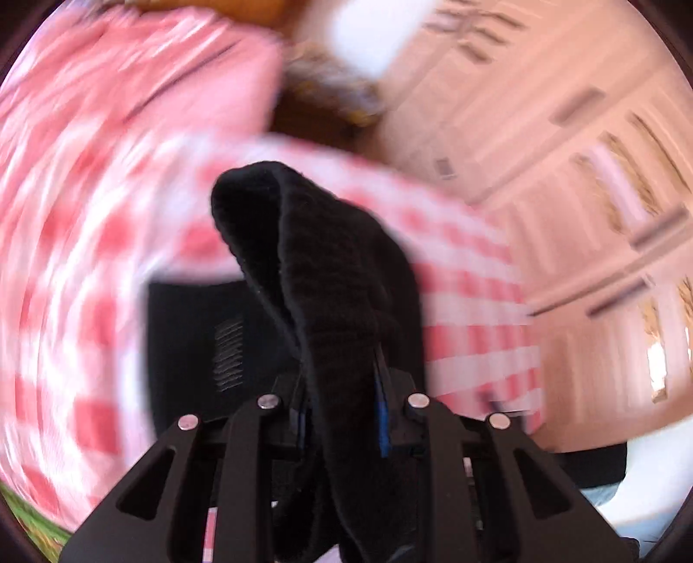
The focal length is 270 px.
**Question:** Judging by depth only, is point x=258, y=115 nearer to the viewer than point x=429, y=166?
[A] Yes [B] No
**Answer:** A

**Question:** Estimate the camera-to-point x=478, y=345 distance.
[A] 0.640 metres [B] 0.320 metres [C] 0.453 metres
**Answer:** C

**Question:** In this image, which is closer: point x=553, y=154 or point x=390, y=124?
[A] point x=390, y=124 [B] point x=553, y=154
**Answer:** B

